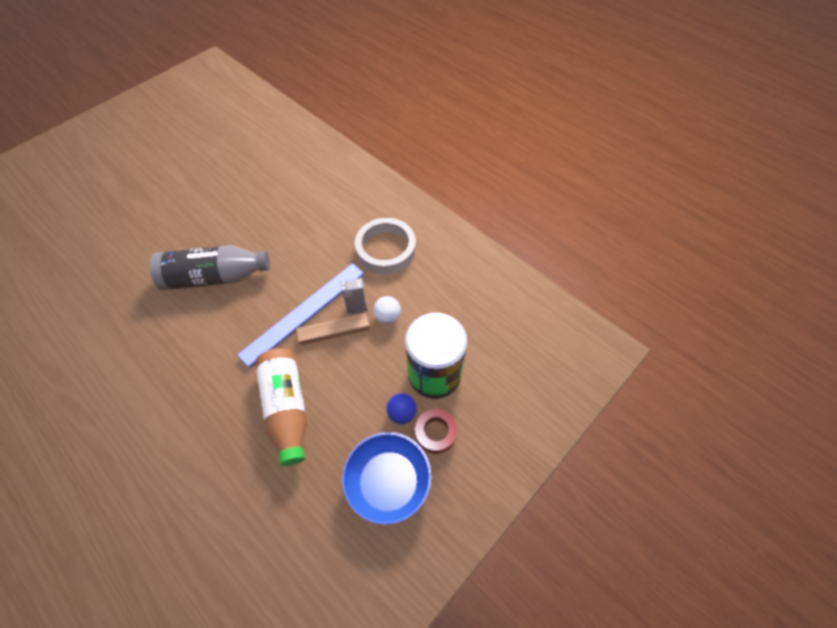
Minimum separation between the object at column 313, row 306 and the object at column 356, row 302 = 0.021 m
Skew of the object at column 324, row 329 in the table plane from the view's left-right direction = 14°
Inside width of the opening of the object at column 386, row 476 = 0.101 m
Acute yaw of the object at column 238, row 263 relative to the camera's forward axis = 84°
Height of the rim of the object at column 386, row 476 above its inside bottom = 0.029 m
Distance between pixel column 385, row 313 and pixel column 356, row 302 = 0.048 m
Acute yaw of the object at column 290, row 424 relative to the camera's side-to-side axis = 73°
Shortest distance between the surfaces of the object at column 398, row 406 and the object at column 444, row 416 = 0.005 m
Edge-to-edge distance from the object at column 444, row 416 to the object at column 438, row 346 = 0.019 m
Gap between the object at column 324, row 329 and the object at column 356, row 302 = 0.011 m
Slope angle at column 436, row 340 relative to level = 0°
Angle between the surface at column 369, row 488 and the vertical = 89°
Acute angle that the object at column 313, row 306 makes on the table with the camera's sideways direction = 46°
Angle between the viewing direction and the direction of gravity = 30°
